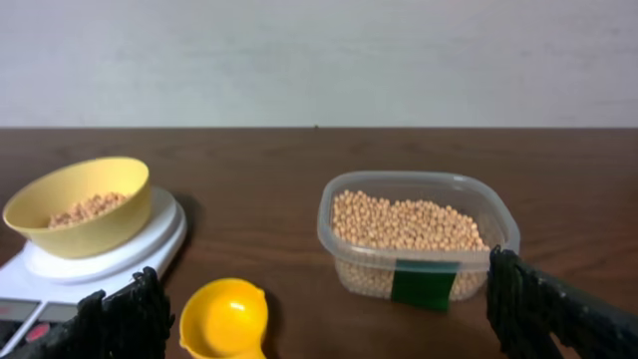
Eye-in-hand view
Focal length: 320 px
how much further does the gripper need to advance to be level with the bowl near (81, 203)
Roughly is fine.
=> I'd say 22 cm.
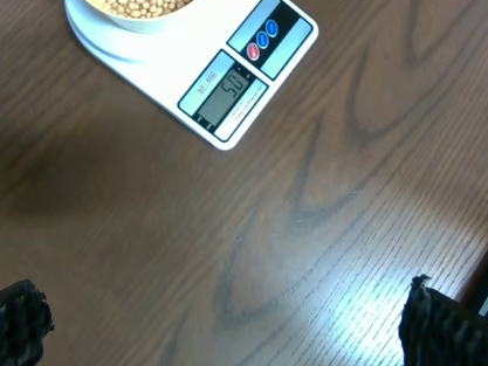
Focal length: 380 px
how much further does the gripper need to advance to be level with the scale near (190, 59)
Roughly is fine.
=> I'd say 28 cm.
